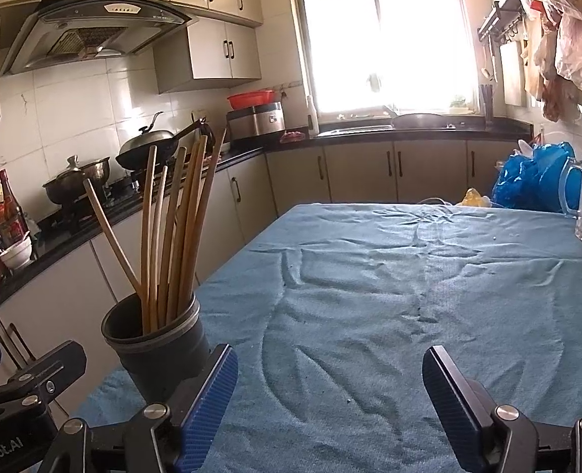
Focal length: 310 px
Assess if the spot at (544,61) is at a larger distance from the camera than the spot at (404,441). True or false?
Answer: true
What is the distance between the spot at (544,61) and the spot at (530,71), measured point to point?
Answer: 22.7 cm
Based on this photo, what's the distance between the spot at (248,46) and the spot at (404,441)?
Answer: 235.7 cm
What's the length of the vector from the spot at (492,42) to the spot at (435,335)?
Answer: 182.6 cm
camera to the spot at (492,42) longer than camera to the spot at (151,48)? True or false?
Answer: false
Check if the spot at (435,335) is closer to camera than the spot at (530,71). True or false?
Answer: true
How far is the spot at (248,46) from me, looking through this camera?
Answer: 192.3 cm
